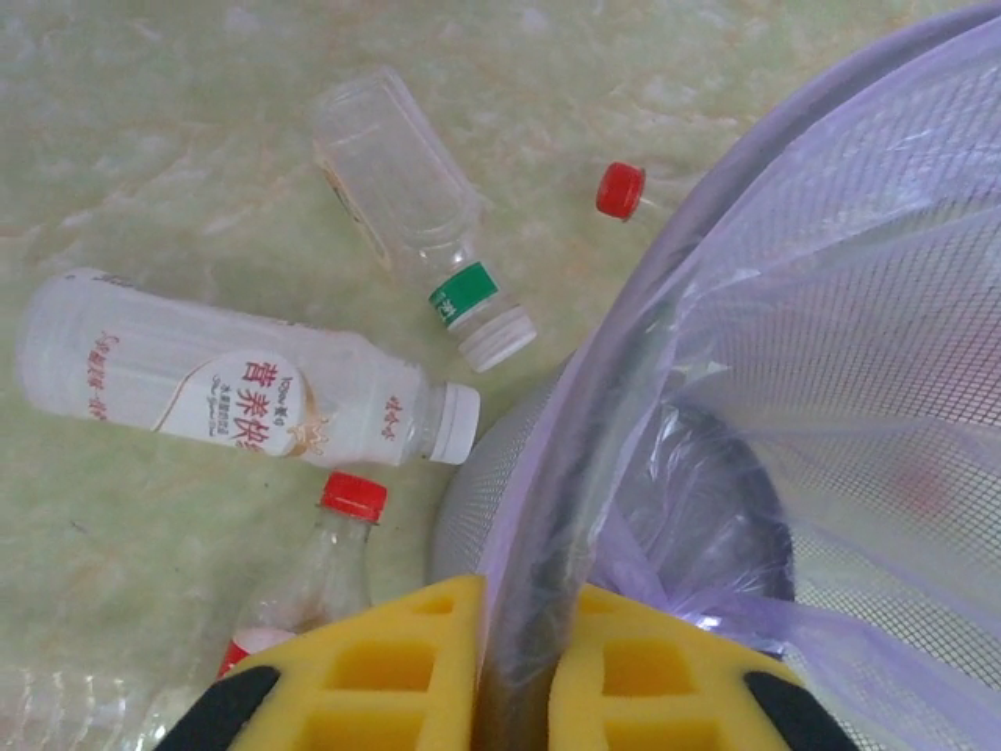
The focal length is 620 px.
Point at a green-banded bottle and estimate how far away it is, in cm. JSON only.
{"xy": [410, 196], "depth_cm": 31.5}
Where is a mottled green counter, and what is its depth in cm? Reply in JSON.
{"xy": [125, 157], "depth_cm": 33.5}
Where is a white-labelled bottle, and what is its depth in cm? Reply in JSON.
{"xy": [235, 384], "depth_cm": 27.3}
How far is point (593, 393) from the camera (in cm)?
8.2
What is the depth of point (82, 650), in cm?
29.1
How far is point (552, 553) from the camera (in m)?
0.076
